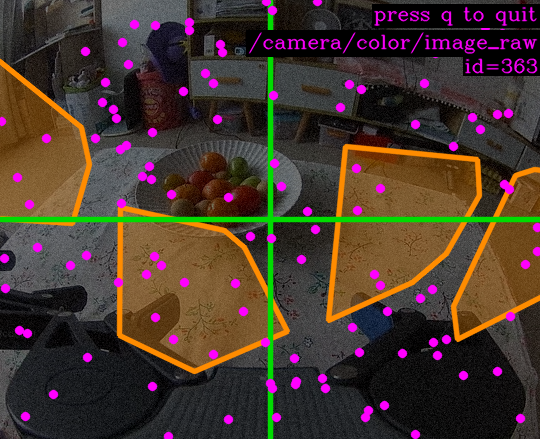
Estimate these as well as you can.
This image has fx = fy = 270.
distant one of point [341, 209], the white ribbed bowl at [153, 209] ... point [341, 209]
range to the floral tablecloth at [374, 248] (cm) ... 31
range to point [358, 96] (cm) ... 101
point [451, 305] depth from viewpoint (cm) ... 24
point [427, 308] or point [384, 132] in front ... point [427, 308]
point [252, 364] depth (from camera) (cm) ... 20
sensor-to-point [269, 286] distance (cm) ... 26
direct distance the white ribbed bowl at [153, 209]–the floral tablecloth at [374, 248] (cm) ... 27
